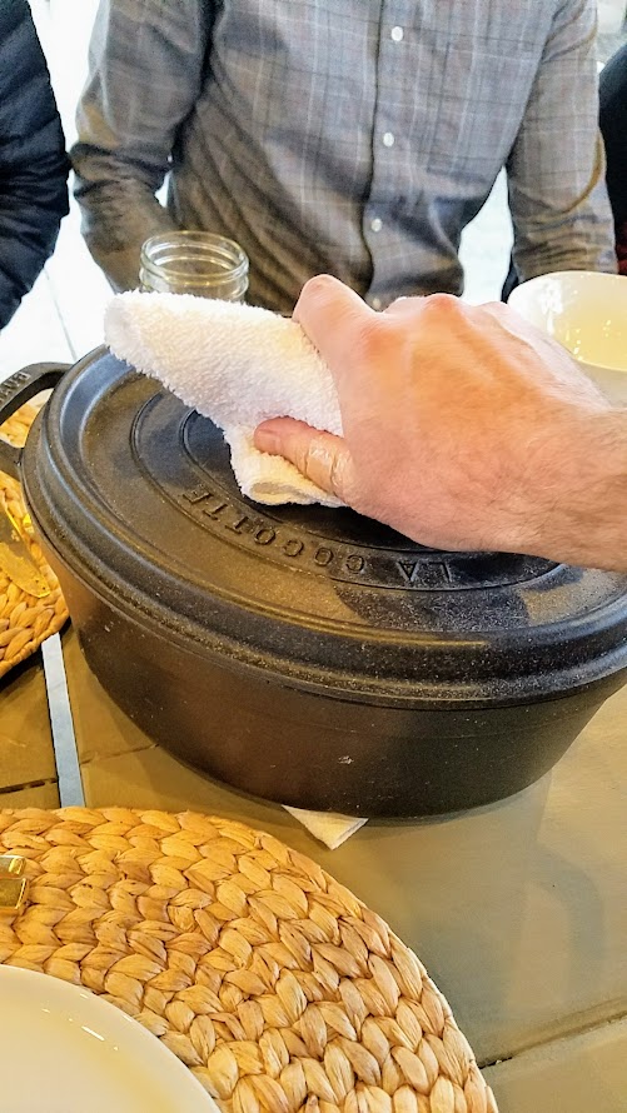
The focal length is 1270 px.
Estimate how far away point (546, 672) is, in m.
0.68
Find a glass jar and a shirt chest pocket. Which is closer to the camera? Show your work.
Glass jar: pixel (194, 265), depth ≈ 96.7 cm
Shirt chest pocket: pixel (473, 106), depth ≈ 111.4 cm
Compare the depths: 96.7 < 111.4
Answer: glass jar
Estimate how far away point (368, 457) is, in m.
0.68
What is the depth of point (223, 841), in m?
0.73
